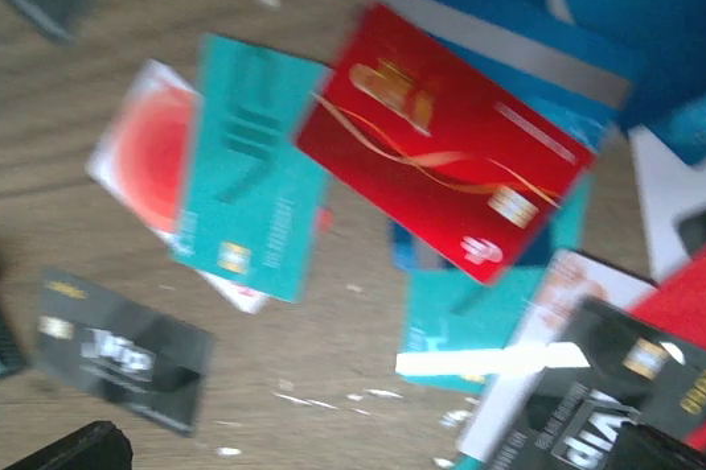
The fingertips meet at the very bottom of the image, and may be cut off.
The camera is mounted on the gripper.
Operator: Does the ray from the fingers go within 30 mm of the red card located at [446, 151]?
Robot: No.
Operator: How far ahead of your fingertips is the red card located at [446, 151], counting only the way the gripper faces (mm)? A rough figure will do. Leave out the unit.
Robot: 98
Operator: Depth reading at the black VIP card located at [122, 351] (mm)? A rough figure will do. Leave out the unit.
Robot: 225
Operator: If the gripper moves 70 mm in the direction it points, is it still short of the teal card located at [254, 190], or not?
Robot: Yes.
Operator: If the gripper were to line up with the white card located at [674, 189], would it shift left or right?
Robot: right
